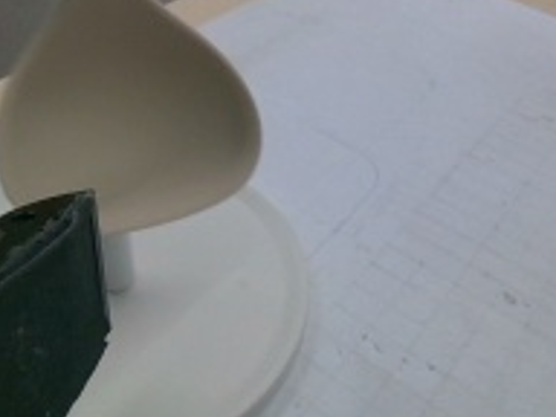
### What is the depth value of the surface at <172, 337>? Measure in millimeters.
322 millimeters

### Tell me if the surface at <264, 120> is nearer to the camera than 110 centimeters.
yes

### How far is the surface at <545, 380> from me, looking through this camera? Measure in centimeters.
33.0 centimeters

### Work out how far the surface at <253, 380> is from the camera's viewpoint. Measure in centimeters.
30.8 centimeters

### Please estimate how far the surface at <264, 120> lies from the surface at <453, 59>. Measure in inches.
7.9 inches

